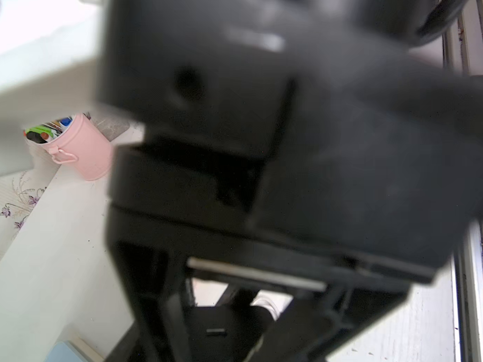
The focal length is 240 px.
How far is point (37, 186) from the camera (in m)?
0.536
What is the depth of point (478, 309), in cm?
25.0
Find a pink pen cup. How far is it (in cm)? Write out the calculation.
Position in the image: (82, 149)
Opposite edges: (64, 131), (102, 176)
Apparent span = sqrt((102 - 64)^2 + (176 - 131)^2) = 59 px
Real span: about 10.9 cm
Depth = focal length * real span / apparent span = 240 * 10.9 / 59 = 44.3 cm
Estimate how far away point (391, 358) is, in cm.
25.1
